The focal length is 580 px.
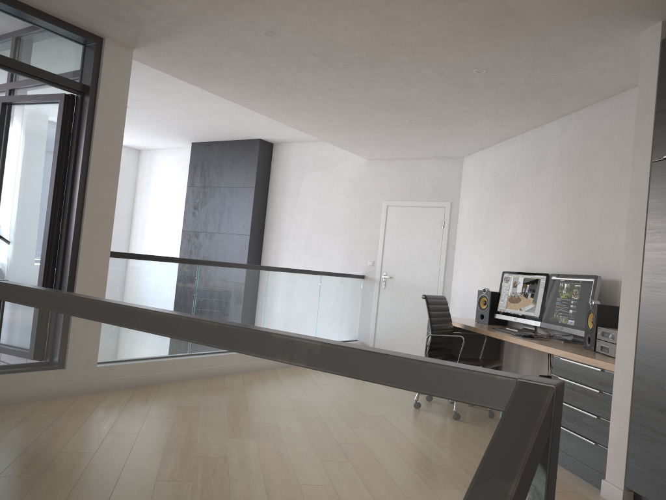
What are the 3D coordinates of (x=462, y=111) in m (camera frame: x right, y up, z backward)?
(1.19, 1.28, -5.32)

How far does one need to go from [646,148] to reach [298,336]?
295 centimetres

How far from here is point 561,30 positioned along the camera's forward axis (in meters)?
3.47

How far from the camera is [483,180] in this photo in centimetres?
663

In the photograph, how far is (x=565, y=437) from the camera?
3.69 m

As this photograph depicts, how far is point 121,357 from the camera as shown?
132 cm

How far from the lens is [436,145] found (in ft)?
22.2

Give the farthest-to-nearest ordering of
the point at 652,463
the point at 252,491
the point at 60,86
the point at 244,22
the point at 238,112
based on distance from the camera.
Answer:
the point at 238,112 → the point at 60,86 → the point at 244,22 → the point at 652,463 → the point at 252,491

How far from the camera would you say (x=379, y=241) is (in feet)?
25.7

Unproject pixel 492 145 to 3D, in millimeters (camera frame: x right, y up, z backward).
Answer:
(1788, 1174, -6484)

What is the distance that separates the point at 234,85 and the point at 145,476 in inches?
176

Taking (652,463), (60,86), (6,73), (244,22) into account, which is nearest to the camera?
(652,463)

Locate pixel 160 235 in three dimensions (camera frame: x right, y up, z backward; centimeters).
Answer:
(-307, 26, -1030)

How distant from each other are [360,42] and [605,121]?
2.10 metres

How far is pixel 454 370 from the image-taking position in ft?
2.82

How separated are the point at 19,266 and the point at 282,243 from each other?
4614 mm

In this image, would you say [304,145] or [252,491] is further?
[304,145]

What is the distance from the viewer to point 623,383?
3.23 metres

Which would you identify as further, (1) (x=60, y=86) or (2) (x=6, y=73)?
(2) (x=6, y=73)

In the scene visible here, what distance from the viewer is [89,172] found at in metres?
4.32

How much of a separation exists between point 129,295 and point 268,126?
152 inches

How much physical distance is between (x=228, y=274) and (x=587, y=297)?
327 cm

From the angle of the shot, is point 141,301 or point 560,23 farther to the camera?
point 141,301
